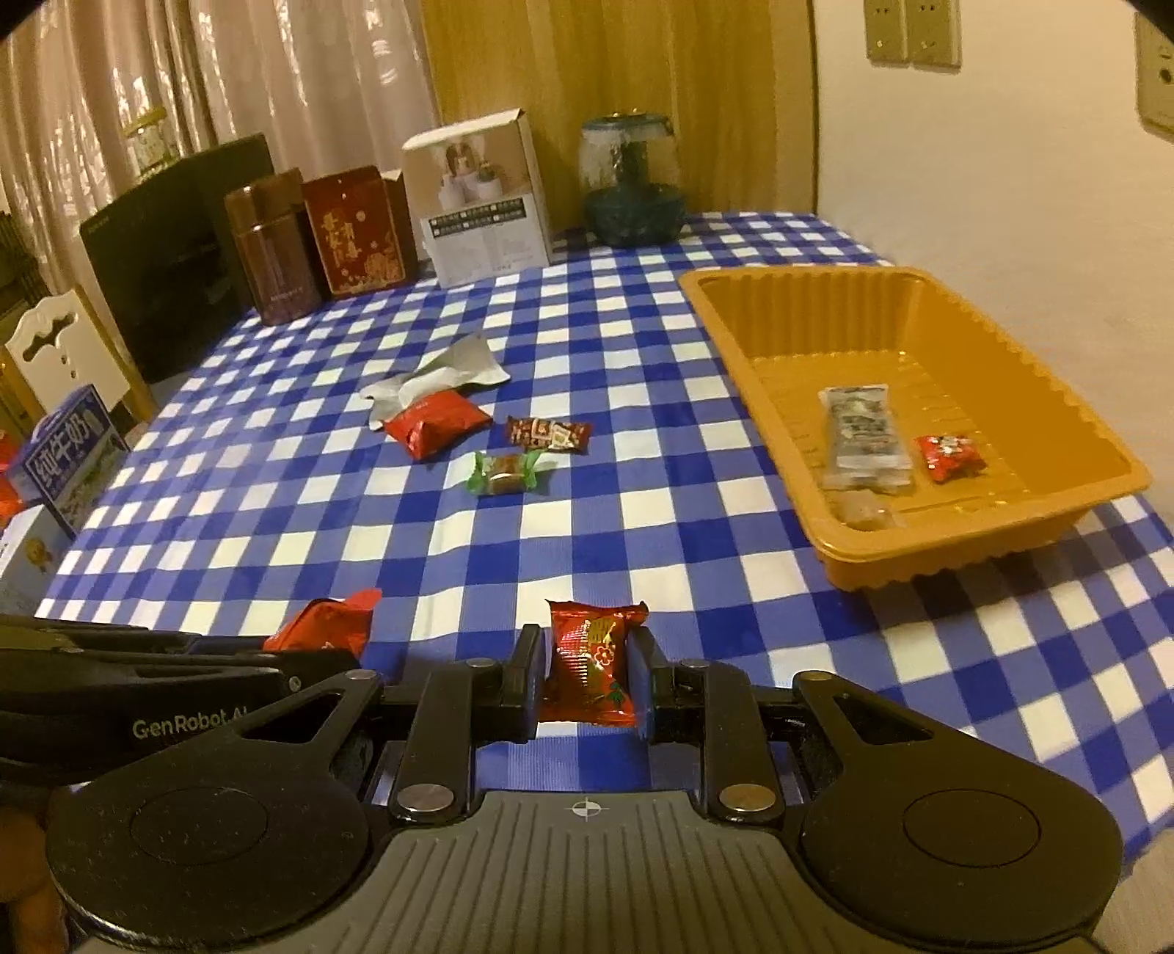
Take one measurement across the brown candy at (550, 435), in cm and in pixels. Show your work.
Real span ≈ 5.3 cm
Endpoints: (505, 430), (589, 440)
Apparent span = √((589 - 505)² + (440 - 430)²) = 85 px
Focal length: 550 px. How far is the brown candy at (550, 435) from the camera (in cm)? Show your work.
Depth = focal length × real span / apparent span = 550 × 5.3 / 85 = 34.3 cm
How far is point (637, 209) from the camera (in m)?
0.561
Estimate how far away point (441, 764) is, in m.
0.064
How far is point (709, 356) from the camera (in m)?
0.400
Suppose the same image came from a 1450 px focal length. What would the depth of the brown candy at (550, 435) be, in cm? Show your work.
Depth = focal length × real span / apparent span = 1450 × 5.3 / 85 = 90.4 cm
